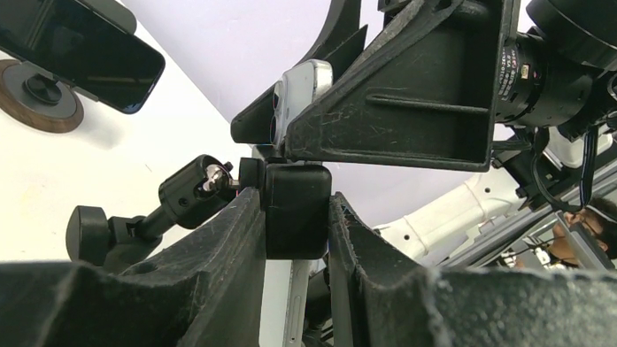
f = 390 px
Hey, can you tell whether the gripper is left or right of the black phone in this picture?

right

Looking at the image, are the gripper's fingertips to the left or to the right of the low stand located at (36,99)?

right

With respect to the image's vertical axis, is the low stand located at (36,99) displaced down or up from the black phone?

down

